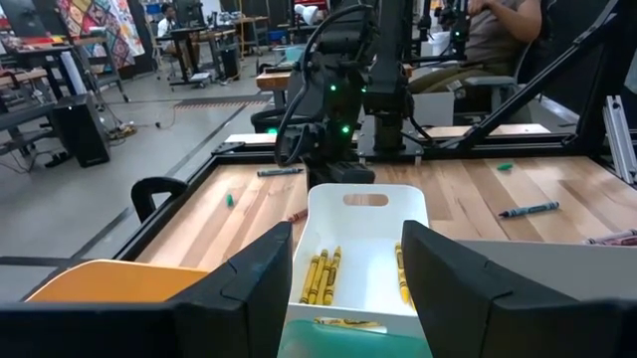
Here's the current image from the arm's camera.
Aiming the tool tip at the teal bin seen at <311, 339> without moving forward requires 0.7 in to the left and 6.0 in down.
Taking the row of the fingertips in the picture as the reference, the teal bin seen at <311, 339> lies below it.
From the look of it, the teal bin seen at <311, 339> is 10.2 in from the camera.
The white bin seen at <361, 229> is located 12.7 in from the end effector's fingertips.
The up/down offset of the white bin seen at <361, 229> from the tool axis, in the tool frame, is 5.9 in down.
